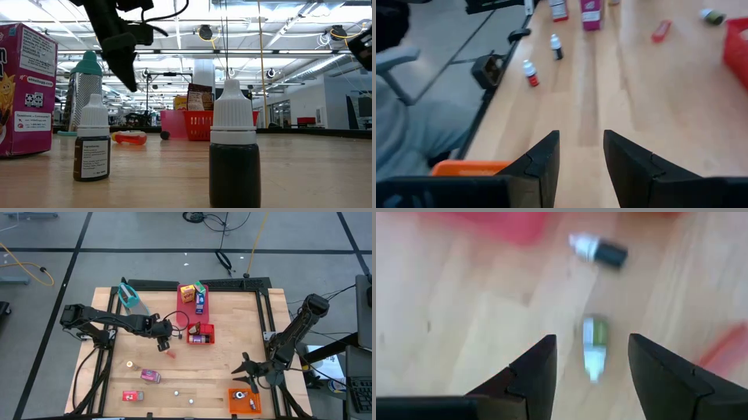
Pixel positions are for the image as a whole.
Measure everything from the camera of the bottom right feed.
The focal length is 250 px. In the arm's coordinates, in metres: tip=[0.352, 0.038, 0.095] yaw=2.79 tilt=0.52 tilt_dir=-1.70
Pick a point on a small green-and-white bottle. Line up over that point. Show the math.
Small green-and-white bottle: at (594, 328)
Spot straight below the gripper: (594, 341)
Error right in the picture ≈ 0.000 m
Error up in the picture ≈ 0.009 m
Picture right, in the arm's axes = (cos(yaw), sin(yaw)) = (cos(2.79), sin(2.79)) = (-0.939, 0.344)
Picture up, in the arm's axes = (-sin(yaw), cos(yaw)) = (-0.344, -0.939)
Move = error right × picture right + error up × picture up = 0.000 × (-0.939, 0.344) + 0.009 × (-0.344, -0.939) = (-0.003, -0.008) m
Target = tip + move = (0.352, 0.038) + (-0.003, -0.008) = (0.349, 0.030) m
Length of the move = √((-0.003)² + (-0.008)²) = 0.009 m
Lined up before moving (within 0.02 m)? 0.009 < 0.02, so yes
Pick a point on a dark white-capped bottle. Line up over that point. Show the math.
Dark white-capped bottle: at (600, 252)
Spot straight below the gripper: (594, 341)
Error right in the picture ≈ 0.006 m
Error up in the picture ≈ 0.070 m
Picture right, in the arm's axes = (cos(yaw), sin(yaw)) = (cos(2.79), sin(2.79)) = (-0.939, 0.344)
Picture up, in the arm's axes = (-sin(yaw), cos(yaw)) = (-0.344, -0.939)
Move = error right × picture right + error up × picture up = 0.006 × (-0.939, 0.344) + 0.070 × (-0.344, -0.939) = (-0.030, -0.064) m
Target = tip + move = (0.352, 0.038) + (-0.030, -0.064) = (0.322, -0.026) m
Length of the move = √((-0.030)² + (-0.064)²) = 0.071 m
Lined up before moving (within 0.02 m)? 0.071 ≥ 0.02, so no
